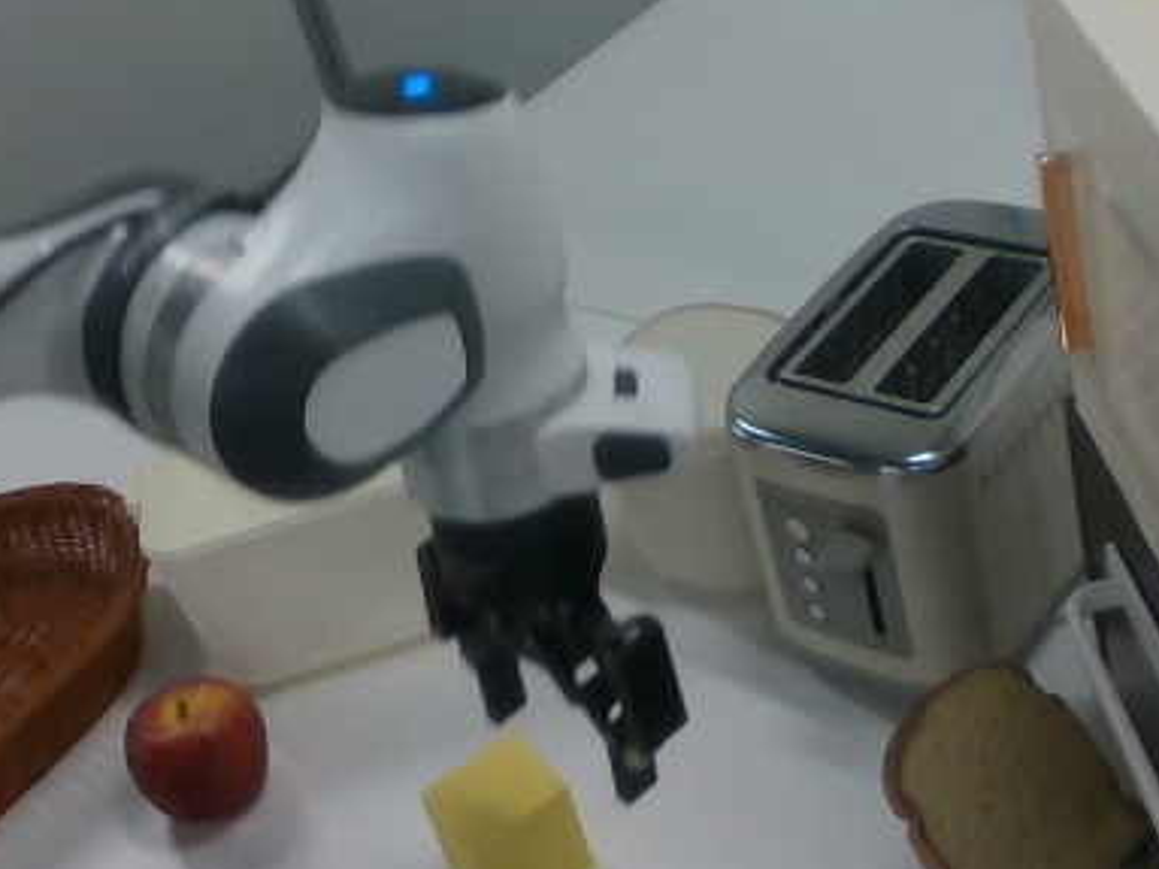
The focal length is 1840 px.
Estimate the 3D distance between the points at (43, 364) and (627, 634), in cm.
26.5
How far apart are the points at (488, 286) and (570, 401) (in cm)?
7.3
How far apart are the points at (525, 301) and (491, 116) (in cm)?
7.5
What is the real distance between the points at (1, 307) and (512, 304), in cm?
19.2
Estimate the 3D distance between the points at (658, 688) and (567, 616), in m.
0.050
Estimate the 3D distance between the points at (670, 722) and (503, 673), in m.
0.119
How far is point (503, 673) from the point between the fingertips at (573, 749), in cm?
5.1
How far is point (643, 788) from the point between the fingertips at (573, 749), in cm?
5.7
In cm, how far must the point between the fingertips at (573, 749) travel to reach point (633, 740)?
8.4
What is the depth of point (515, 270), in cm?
71.1
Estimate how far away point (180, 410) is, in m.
0.659
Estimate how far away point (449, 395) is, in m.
0.688
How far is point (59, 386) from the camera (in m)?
0.721
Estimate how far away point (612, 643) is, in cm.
78.1
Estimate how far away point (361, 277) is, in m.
0.663
